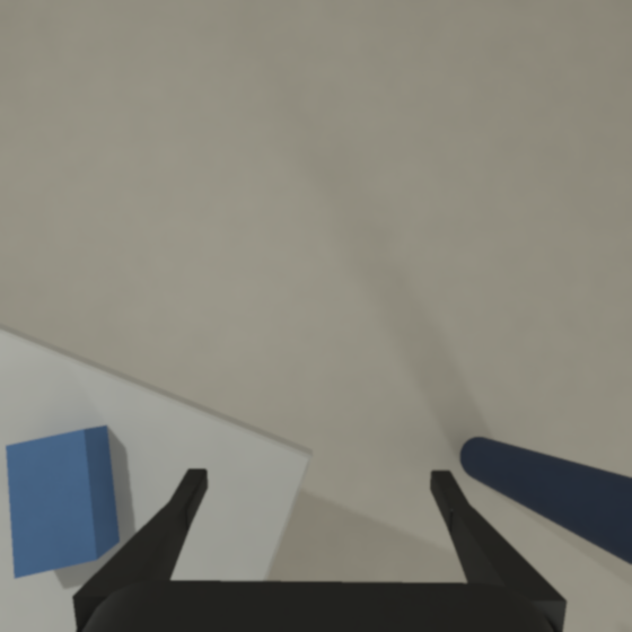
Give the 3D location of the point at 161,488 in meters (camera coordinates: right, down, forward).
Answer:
(-0.091, 0.102, 0.234)

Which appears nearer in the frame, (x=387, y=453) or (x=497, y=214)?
(x=387, y=453)

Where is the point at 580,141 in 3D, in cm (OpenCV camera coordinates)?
(66.0, -43.5, 98.7)

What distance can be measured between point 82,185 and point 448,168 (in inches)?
34.87

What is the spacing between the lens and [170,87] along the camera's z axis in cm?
100.2

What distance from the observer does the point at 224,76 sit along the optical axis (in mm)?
1010

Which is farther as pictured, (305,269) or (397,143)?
(397,143)

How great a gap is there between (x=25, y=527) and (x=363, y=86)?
1097mm

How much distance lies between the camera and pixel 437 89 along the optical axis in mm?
1010

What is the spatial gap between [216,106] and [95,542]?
1.03 metres

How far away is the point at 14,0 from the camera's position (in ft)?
3.43

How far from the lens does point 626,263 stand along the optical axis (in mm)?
930

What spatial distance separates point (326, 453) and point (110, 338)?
54.2cm

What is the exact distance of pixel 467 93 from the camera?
3.311 feet

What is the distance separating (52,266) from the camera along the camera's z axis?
912 millimetres

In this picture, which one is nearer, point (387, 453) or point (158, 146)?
point (387, 453)

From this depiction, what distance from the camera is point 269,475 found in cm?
23.6
